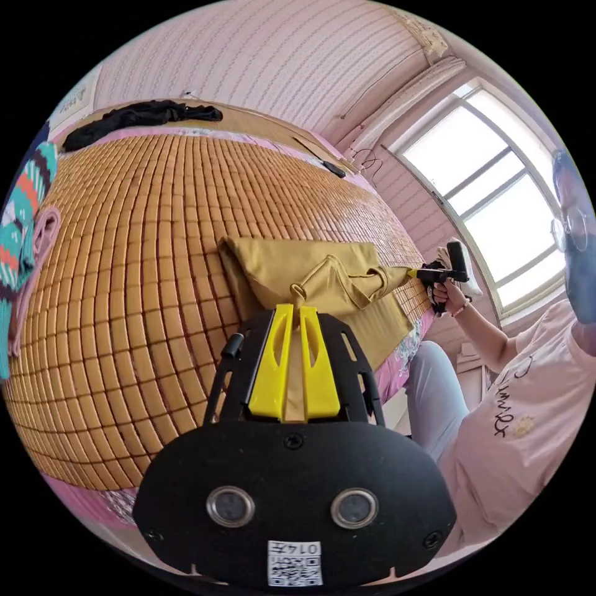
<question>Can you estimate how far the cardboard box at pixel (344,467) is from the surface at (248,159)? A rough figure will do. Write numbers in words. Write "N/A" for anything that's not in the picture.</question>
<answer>N/A</answer>
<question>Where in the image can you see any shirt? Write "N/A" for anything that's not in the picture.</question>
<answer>(292,267)</answer>
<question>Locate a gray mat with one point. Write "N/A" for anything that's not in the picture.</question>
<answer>N/A</answer>
